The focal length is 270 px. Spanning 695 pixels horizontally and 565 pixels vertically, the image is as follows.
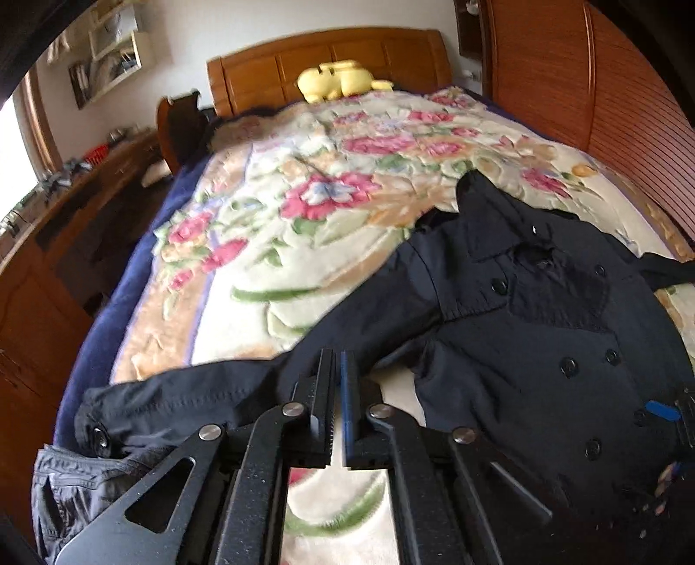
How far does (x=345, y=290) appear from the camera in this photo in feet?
1.14

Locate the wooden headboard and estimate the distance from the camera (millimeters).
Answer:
(329, 61), 1148 millimeters

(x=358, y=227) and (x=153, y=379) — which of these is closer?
(x=153, y=379)

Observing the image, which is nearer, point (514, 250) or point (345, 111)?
point (514, 250)

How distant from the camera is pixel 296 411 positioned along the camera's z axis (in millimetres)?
77

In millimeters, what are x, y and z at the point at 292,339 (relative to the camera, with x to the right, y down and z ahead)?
(-56, 56, 307)

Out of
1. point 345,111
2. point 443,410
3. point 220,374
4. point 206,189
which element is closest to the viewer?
point 443,410

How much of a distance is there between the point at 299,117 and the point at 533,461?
4.404 ft

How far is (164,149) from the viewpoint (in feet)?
2.47

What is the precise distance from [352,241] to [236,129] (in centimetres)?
111.6

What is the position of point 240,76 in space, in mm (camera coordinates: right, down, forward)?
(-589, -1273, 1129)

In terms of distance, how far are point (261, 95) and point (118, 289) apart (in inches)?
54.54

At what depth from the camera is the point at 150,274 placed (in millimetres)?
452

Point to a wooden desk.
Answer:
(64,226)

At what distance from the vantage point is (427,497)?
0.04 meters

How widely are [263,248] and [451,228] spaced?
0.31m

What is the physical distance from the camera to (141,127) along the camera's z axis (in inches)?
48.23

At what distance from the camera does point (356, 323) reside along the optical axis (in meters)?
0.27

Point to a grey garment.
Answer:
[74, 492]

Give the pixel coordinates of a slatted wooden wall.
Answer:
(608, 96)

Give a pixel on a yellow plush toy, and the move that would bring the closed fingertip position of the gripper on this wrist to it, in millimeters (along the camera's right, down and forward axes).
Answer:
(343, 81), offset (17, -1101, 924)

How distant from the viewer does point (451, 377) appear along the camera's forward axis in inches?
8.93
